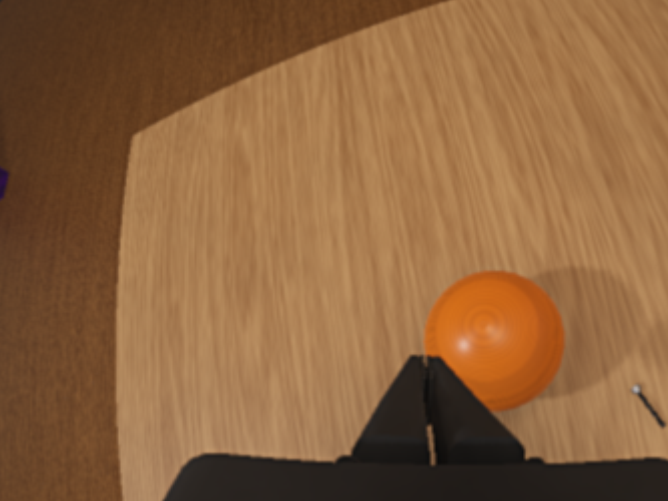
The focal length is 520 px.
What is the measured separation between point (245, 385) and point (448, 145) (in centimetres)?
17.0

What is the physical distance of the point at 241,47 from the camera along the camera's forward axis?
1.807m

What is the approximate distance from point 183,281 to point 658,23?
33.3 centimetres

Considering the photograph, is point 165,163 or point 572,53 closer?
point 572,53

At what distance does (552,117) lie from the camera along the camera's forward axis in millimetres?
251

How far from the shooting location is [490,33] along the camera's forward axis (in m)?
0.289

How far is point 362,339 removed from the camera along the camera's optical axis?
0.821 ft

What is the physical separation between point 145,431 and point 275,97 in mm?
232

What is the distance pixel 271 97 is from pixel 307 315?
0.161m

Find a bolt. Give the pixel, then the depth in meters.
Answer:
(648,405), 0.179 meters

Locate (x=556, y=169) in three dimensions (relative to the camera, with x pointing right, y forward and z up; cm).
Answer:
(11.1, 23.9, 4.2)

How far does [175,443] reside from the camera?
0.903 feet

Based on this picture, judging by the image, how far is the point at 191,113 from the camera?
0.376 metres

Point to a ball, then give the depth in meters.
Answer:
[498, 337], 0.168 meters

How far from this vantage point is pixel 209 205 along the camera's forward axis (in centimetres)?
32.9

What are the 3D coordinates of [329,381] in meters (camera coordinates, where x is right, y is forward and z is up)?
(-0.003, 0.249, -0.065)

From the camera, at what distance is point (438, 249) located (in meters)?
0.251
